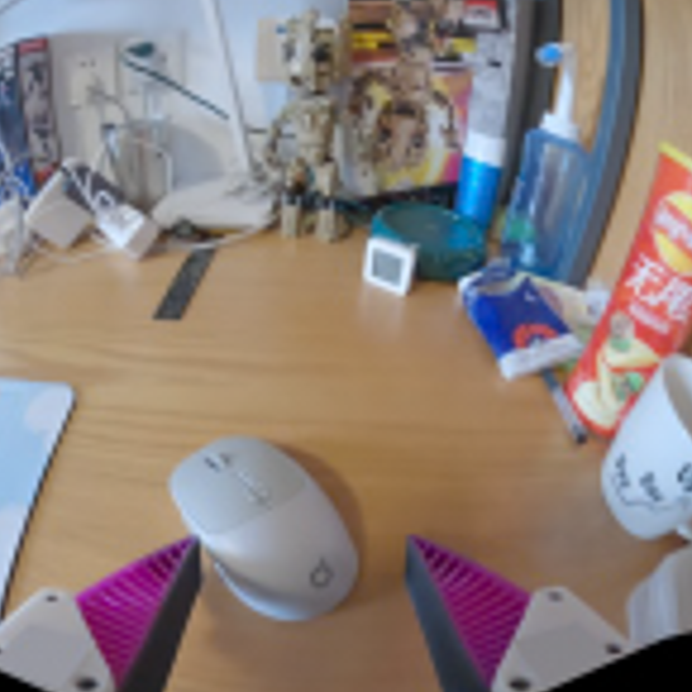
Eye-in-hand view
The camera sees the point at 450,212 at a depth of forty-five centimetres.
The point at 64,69 sits thirty-eight centimetres from the camera.
Along the camera's viewing axis, the point at 427,260 is thirty-eight centimetres out.
The range from the camera to the point at 584,441 is twenty-six centimetres.
The point at 436,479 has a depth from the camera of twenty-four centimetres.
The range from the camera to the point at 527,250 is forty-two centimetres.
The camera depth at the point at 455,408 is twenty-eight centimetres.
